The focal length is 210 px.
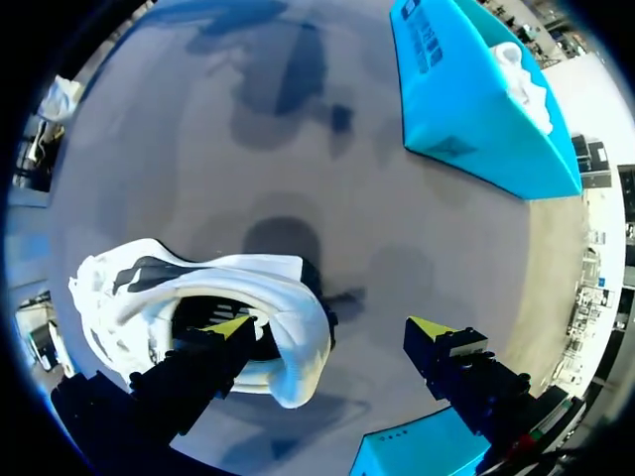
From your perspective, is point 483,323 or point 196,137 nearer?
point 196,137

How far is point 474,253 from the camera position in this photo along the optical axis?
0.24 m

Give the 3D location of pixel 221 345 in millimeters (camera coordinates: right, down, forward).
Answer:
(-45, 41, 69)

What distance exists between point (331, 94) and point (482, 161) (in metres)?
0.19

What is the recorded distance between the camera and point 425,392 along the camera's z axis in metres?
0.24

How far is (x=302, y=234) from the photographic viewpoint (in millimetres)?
191

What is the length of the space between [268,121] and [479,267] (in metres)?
0.32

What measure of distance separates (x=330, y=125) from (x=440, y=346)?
208 millimetres

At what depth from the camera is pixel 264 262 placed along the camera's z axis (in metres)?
0.17

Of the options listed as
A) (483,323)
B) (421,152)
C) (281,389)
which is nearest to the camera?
(281,389)

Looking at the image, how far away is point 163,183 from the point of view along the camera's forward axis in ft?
0.52

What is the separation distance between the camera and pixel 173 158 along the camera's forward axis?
0.518 ft

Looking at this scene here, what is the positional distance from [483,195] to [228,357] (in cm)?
33.5

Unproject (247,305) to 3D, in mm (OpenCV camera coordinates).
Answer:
(-64, 48, 147)

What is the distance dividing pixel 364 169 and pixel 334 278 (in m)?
0.11

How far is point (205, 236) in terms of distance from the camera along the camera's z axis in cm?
17.2

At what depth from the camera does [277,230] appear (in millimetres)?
186

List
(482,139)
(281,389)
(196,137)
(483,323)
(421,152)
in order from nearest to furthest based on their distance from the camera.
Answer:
(281,389) < (482,139) < (196,137) < (421,152) < (483,323)

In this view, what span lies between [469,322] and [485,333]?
0.07 metres

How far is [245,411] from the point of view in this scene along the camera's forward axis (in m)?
0.18

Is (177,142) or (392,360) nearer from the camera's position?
(177,142)

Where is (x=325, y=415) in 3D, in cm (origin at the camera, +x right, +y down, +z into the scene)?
(-0.7, 22.4, 20.6)
